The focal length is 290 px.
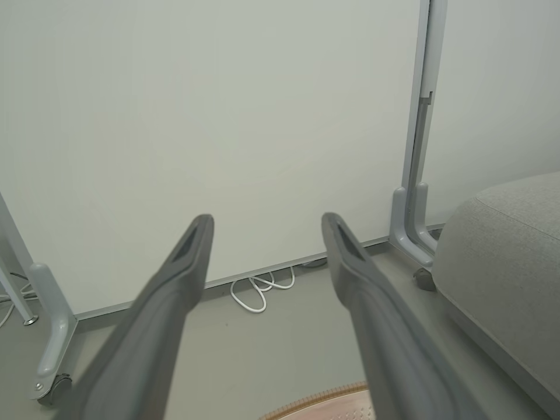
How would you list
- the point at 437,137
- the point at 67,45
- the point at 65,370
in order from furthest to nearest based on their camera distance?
1. the point at 437,137
2. the point at 65,370
3. the point at 67,45

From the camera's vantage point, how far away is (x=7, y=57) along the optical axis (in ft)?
1.52

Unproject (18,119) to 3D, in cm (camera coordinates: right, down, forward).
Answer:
(-49.3, -17.1, 50.6)

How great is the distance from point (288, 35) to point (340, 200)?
16.94 inches

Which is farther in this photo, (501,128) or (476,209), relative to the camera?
(501,128)

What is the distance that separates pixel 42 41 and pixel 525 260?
0.89m

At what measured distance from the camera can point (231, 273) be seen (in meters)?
0.80

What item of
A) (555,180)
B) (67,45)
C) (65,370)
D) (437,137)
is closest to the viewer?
(67,45)

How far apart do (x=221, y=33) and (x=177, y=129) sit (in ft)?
0.70

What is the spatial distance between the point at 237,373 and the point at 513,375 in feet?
1.74

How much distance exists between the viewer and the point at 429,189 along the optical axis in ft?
2.91

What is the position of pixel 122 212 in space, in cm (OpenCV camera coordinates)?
(-35.6, 0.4, 63.7)

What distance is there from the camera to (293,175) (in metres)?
0.72

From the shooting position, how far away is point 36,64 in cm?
48.1

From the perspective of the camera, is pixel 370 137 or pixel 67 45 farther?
pixel 370 137

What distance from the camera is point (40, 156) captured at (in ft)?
1.78

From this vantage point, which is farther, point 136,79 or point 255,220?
point 255,220

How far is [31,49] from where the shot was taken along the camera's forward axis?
0.47 meters

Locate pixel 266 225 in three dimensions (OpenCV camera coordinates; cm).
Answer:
(-3.6, 4.0, 76.3)

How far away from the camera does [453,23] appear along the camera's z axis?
0.67 meters

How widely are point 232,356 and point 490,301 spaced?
1.783ft

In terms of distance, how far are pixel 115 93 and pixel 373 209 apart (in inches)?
28.05

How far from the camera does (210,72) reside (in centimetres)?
57.2
